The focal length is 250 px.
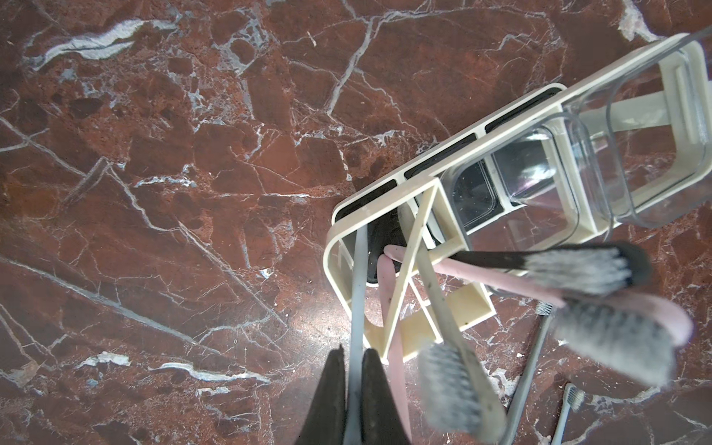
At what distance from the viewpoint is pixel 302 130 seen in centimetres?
22.5

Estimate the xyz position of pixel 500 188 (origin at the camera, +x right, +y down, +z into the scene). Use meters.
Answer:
(0.129, -0.027, 0.220)

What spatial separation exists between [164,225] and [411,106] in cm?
25.2

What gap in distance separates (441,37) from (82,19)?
0.296 m

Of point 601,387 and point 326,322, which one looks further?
point 601,387

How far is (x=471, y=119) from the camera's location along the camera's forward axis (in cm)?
22.9

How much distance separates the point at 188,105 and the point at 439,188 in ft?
0.733

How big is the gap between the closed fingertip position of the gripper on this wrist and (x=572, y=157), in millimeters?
158

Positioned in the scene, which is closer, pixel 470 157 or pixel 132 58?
pixel 470 157

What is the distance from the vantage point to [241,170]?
22.9cm

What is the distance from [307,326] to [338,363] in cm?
19.2

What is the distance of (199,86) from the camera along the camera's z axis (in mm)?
215

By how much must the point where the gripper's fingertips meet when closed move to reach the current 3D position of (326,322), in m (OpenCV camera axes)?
(-0.029, 0.048, 0.165)

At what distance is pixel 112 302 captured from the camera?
24.7 cm

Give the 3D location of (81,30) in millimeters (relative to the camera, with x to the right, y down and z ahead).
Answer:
(-223, -146, 204)

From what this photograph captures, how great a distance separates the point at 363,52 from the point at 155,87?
18.1cm

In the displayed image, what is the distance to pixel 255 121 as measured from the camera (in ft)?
0.727

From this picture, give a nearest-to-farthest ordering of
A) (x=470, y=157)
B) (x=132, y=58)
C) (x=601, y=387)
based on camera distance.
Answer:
(x=470, y=157)
(x=132, y=58)
(x=601, y=387)

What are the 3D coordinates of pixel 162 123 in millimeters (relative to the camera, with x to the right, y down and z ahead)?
(-169, -80, 219)

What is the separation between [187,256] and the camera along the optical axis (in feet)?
0.794

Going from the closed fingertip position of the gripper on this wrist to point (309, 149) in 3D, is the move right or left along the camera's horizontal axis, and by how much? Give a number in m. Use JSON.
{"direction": "left", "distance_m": 0.041}

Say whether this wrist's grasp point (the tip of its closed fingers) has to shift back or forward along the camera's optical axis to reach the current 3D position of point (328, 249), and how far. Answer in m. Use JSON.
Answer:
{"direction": "forward", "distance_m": 0.035}

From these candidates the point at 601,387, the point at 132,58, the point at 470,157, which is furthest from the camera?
the point at 601,387

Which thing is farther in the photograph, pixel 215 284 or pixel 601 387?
pixel 601 387

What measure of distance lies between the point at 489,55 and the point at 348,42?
124 millimetres

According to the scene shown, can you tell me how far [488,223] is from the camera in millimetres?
230

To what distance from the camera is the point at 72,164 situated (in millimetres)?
222
